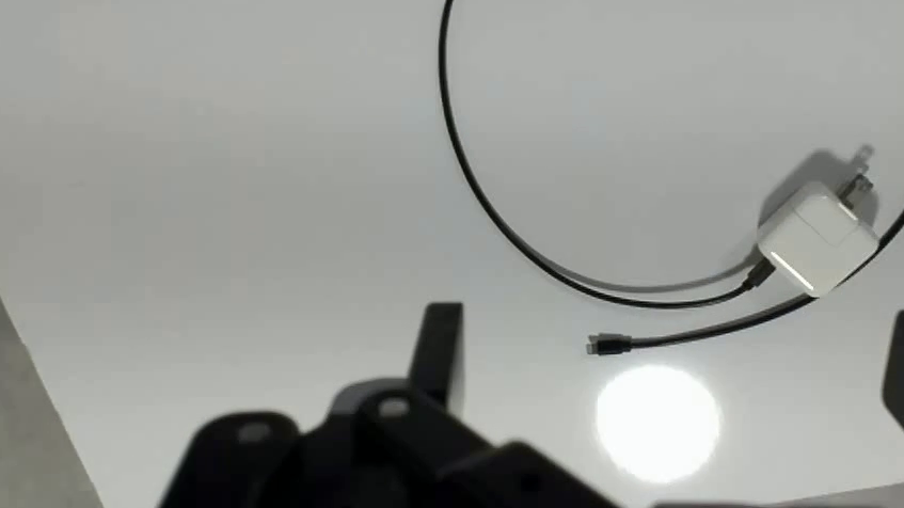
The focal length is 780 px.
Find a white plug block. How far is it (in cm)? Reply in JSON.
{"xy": [820, 241], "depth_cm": 40.4}
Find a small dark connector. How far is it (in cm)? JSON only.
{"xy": [606, 343], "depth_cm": 47.0}
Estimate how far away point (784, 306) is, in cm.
44.4
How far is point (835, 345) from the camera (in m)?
0.44
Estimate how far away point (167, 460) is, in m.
0.59
